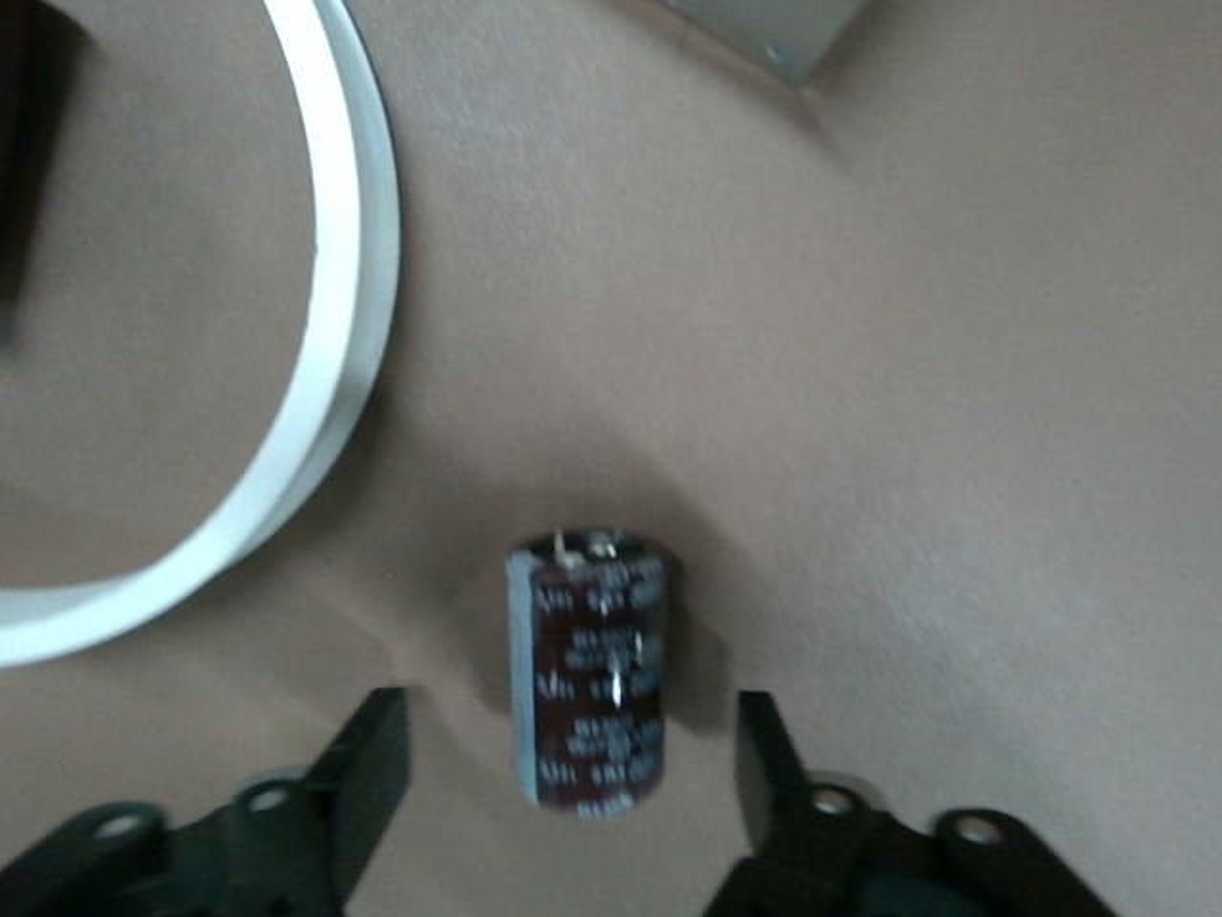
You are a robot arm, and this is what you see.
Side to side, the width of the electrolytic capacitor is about 2.8 cm.
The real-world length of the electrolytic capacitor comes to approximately 5.3 cm.
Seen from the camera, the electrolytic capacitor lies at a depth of 13.0 cm.
